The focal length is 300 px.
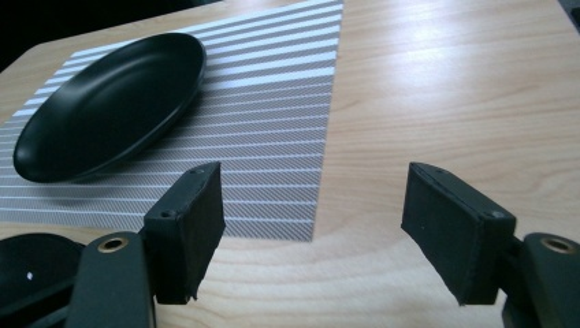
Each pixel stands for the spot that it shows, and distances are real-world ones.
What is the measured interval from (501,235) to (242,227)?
5.93 inches

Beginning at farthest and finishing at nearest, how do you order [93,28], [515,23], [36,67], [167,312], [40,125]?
1. [93,28]
2. [36,67]
3. [40,125]
4. [515,23]
5. [167,312]

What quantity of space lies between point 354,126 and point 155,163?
0.564ft

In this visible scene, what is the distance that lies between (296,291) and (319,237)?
3.3 centimetres

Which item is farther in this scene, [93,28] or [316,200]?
[93,28]

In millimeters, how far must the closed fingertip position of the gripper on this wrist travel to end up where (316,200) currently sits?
79

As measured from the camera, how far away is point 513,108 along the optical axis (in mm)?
186

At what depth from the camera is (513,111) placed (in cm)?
18.5

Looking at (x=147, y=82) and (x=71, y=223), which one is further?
(x=147, y=82)

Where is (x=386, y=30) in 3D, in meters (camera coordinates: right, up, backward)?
(0.090, 0.123, -0.274)

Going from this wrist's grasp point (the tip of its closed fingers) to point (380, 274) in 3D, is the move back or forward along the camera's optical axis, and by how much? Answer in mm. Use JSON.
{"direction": "forward", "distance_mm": 40}

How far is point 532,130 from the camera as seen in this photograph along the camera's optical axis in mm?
174

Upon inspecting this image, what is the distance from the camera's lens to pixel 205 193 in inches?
3.34

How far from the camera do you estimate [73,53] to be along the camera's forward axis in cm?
48.9

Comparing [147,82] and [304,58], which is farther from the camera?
[147,82]

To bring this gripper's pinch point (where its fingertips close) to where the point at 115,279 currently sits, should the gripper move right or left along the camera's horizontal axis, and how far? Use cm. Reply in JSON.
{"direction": "left", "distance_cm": 4.2}

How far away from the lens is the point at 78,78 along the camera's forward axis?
1.160 ft

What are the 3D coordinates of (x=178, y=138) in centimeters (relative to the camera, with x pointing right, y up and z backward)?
(-10.1, 2.3, -26.9)

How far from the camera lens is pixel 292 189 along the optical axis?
0.20 m

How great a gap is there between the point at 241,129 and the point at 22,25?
132.5 cm

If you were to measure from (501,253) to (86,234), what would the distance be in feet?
0.87

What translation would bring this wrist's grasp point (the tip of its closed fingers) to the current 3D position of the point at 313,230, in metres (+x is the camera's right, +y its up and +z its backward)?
(0.006, -0.033, -0.065)

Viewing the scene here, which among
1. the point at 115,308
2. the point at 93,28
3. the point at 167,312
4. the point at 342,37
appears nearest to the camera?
the point at 115,308

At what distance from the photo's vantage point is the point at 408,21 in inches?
10.72

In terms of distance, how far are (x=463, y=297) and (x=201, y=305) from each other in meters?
0.14

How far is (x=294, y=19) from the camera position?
33.6 cm

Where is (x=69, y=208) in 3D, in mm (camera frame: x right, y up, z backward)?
(-190, -39, -255)
